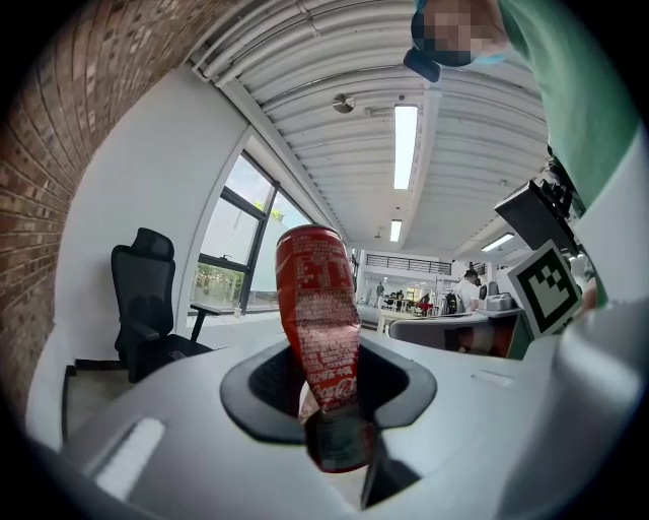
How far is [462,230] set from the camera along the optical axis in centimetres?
289.3

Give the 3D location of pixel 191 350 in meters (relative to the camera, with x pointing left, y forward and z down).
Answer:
(0.857, 0.731, 0.606)

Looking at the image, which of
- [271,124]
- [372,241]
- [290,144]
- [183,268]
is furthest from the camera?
[372,241]

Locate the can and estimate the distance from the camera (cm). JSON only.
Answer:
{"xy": [320, 317], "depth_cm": 7.6}

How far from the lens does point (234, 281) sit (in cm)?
195.0

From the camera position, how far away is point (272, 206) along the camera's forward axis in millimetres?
2326

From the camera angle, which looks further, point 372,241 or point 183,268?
point 372,241

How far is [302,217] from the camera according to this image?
132.77 inches

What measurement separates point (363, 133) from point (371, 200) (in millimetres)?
1498

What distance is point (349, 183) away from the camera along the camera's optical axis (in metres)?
2.517

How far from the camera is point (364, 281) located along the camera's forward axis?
5806 millimetres

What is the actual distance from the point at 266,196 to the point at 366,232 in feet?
10.372

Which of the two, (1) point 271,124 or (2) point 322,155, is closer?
(1) point 271,124

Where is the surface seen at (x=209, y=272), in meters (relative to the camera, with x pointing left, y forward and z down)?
(1.344, 1.594, 0.167)

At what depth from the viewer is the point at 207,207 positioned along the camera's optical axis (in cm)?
119.9

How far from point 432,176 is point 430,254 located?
3106mm

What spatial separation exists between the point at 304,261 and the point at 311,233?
0.019 metres

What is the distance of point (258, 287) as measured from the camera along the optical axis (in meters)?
2.354
